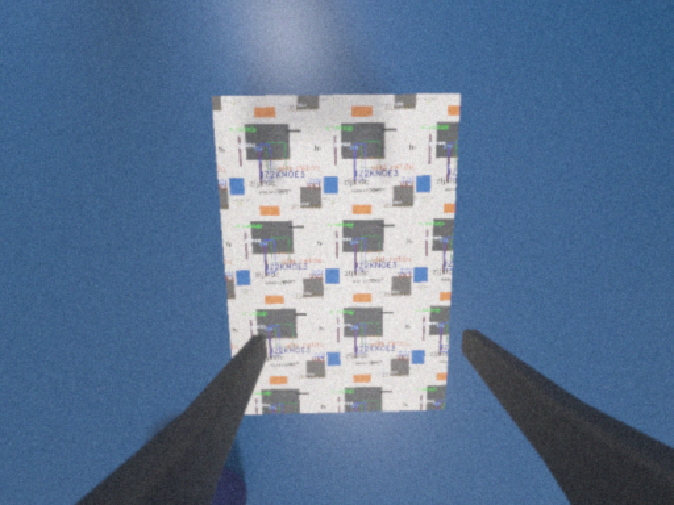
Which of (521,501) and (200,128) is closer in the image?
(200,128)

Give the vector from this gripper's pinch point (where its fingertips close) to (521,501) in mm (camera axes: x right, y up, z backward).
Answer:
(188, -232, -172)

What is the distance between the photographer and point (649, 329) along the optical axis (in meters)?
0.25

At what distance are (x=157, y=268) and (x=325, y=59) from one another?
9.27 inches

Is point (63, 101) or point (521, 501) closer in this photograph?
point (63, 101)

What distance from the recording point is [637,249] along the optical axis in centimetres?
24.1

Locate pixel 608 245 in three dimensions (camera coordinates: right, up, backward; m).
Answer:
(0.253, 0.007, -0.240)

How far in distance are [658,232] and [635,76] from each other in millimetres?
139

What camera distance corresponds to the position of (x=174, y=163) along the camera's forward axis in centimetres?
22.5

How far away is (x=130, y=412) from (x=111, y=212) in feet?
0.65

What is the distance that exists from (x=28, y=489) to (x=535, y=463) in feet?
1.74

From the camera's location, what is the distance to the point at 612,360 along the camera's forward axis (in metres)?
0.26

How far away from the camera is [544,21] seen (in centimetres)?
21.3

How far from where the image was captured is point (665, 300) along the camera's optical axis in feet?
0.82

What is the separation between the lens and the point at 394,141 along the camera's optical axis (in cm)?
22.4

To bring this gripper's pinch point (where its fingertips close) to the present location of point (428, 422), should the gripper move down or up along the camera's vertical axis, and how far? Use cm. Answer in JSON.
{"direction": "down", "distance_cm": 13.6}

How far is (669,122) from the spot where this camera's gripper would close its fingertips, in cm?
33.8

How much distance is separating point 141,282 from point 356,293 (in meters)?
0.20

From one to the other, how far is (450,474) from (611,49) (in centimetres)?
42.3

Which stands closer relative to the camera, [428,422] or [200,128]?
[200,128]

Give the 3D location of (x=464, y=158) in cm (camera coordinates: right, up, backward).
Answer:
(11.2, 8.3, -22.7)

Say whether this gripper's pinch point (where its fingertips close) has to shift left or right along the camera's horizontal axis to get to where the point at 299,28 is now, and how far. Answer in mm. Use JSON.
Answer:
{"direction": "left", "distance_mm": 42}

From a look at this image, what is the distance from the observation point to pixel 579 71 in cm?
21.9

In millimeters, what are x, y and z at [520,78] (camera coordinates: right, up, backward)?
(155, 148, -219)

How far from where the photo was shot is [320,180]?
0.23 metres
